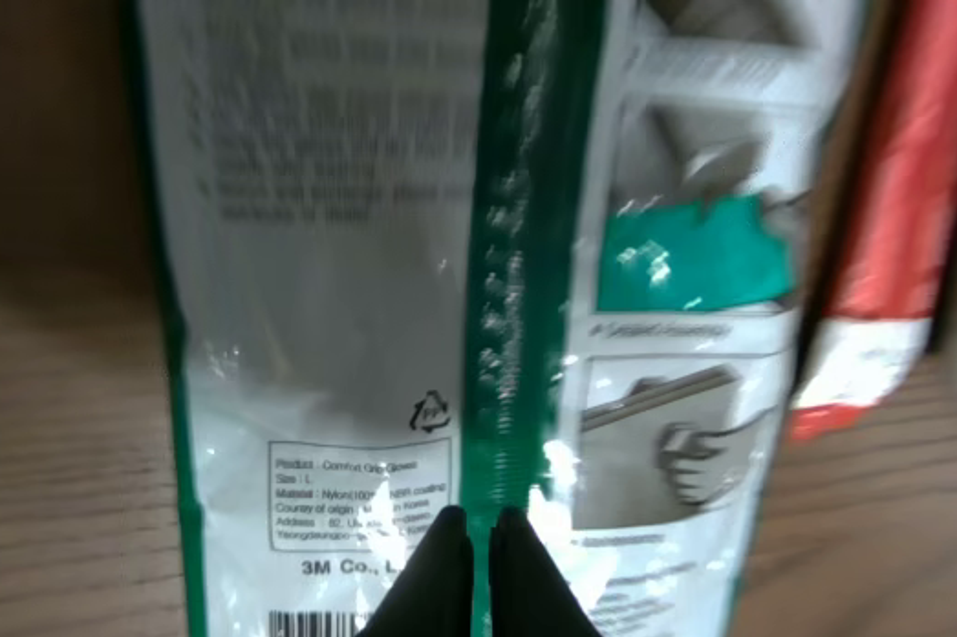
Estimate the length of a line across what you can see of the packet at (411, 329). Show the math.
Actual span ~ 12.3 cm
Opposite edges: (167, 329), (795, 329)
Apparent span = 795 - 167 = 628 px
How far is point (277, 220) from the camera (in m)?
0.095
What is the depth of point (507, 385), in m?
0.113
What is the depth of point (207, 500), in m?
0.109
